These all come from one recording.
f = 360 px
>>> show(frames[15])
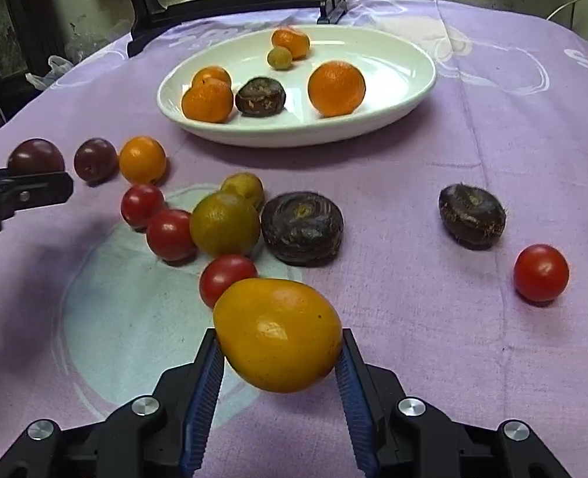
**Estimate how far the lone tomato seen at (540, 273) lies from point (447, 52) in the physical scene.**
12.1 in

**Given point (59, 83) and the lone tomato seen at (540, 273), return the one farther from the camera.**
point (59, 83)

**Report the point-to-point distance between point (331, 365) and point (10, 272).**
10.4 in

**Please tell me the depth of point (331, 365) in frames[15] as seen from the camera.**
4.1 in

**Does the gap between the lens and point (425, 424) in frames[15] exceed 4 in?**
no

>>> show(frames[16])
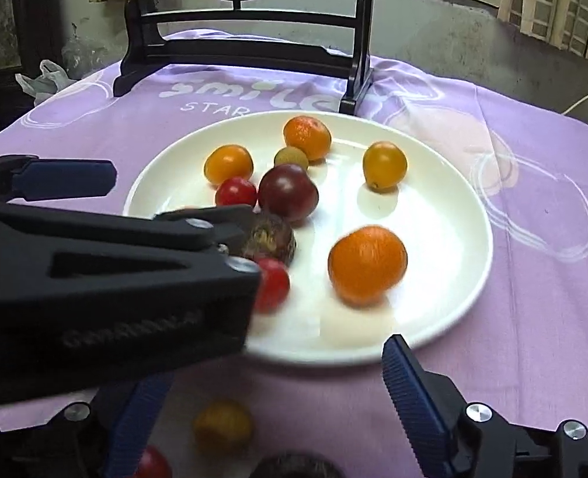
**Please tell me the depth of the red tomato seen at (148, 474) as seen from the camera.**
4.8 in

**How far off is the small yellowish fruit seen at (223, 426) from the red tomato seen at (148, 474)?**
1.6 in

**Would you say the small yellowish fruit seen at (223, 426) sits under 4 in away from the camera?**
no

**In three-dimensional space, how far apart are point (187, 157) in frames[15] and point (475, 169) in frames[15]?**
8.6 in

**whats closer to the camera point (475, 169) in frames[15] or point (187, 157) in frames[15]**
point (475, 169) in frames[15]

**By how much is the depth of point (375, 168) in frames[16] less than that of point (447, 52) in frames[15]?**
2.6 in

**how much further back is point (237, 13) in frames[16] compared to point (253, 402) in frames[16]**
9.1 in

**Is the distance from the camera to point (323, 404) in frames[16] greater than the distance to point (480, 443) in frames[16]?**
yes

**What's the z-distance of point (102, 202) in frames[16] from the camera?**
11.0 in

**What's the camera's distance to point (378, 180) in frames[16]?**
11.0 in

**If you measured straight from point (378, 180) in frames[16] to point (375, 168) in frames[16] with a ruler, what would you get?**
0.4 in

